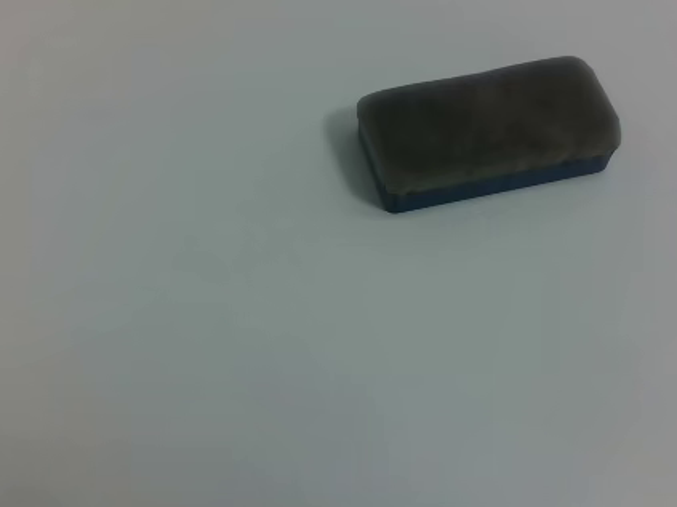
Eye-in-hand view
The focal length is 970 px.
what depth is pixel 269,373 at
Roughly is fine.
Looks like 0.39 m.
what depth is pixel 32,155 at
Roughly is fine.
Looks like 0.44 m.
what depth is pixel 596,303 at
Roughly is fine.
Looks like 0.41 m.
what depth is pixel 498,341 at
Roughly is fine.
Looks like 0.40 m.
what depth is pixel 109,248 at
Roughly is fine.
Looks like 0.41 m.
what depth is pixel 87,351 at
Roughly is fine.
Looks like 0.39 m.
